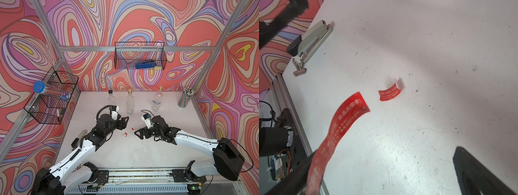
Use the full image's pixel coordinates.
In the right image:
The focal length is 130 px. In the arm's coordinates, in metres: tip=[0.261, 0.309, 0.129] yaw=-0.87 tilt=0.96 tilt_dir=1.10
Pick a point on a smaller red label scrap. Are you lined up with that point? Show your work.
Smaller red label scrap: at (389, 94)
Going straight down, the gripper lands at: (432, 147)
Error right in the picture ~ -0.067 m
Error up in the picture ~ 0.080 m
Picture right, in the arm's axes = (cos(yaw), sin(yaw)) = (cos(-0.87), sin(-0.87)) = (0.645, -0.764)
Picture up, in the arm's axes = (-sin(yaw), cos(yaw)) = (0.764, 0.645)
Move = error right * picture right + error up * picture up = -0.067 * (0.645, -0.764) + 0.080 * (0.764, 0.645) = (0.018, 0.103) m
New position = tip + move = (0.261, 0.309) + (0.018, 0.103) = (0.279, 0.412) m
Distance to move = sqrt(0.018**2 + 0.103**2) = 0.105 m
Lined up (within 0.02 m)? 0.105 >= 0.02, so no
